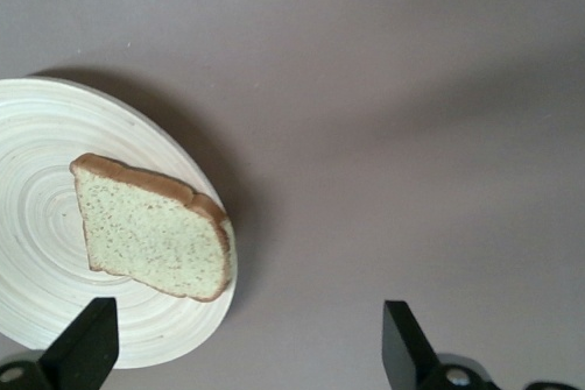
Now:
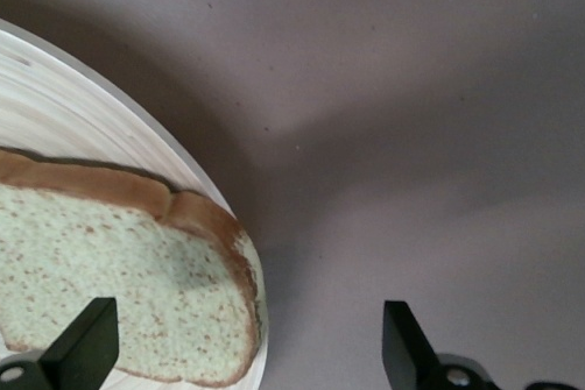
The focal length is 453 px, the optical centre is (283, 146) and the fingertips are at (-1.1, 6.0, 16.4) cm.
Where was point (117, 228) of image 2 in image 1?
[164, 208]
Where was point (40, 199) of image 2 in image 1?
[127, 188]
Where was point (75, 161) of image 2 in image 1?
[145, 170]
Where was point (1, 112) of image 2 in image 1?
[112, 142]
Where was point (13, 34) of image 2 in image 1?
[128, 111]
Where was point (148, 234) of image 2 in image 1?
[179, 213]
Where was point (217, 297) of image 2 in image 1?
[209, 249]
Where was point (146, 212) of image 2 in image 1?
[180, 202]
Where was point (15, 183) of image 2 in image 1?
[116, 179]
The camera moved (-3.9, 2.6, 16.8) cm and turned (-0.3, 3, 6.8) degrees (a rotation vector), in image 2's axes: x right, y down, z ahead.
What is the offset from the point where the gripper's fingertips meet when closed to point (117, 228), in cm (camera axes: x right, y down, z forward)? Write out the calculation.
Same point in image 1: (164, 208)
Lens distortion: small
Without the rotation = (164, 208) rotated by (0.3, -3, -6.8) degrees = (147, 222)
Shift in x = 147 − 117 = 30 px
Pixels from centre = 147 − 283 = -136 px
Depth = (focal length × move right − pixels from centre × move ahead) / shift = (453 × (-3.9) − (-136) × 16.8) / 30 = (-1766.7 − (-2284.8)) / 30 = 518.1 / 30 = 17.3 cm
Right of the camera = (x − centre x) × depth / focal length = (117 − 283) × 17.3 / 453 = -6.3 cm
Down from the camera = (y − centre y) × depth / focal length = (228 − 146) × 17.3 / 453 = 3.1 cm
From the fingertips = (right, down, depth) − fingertips = (-6.3, 3.1, 17.3) − (-1.1, 6.0, 16.4) = (-5.2, -2.9, 0.9) cm
If I closed now, would that point be between the fingertips? no
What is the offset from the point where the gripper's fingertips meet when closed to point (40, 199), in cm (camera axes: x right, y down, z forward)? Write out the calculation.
Same point in image 1: (127, 188)
Lens distortion: small
Without the rotation = (127, 188) rotated by (0.3, -3, -6.8) degrees = (106, 206)
Shift in x = 106 − 40 = 66 px
Pixels from centre = 106 − 283 = -177 px
Depth = (focal length × move right − pixels from centre × move ahead) / shift = (453 × (-3.9) − (-177) × 16.8) / 66 = (-1766.7 − (-2973.6)) / 66 = 1206.9 / 66 = 18.3 cm
Right of the camera ≈ -10.0 cm
Down from the camera ≈ 2.2 cm
From the fingertips = (right, down, depth) − fingertips = (-10.0, 2.2, 18.3) − (-1.1, 6.0, 16.4) = (-8.9, -3.8, 1.9) cm
If I closed now, would that point be between the fingertips? no
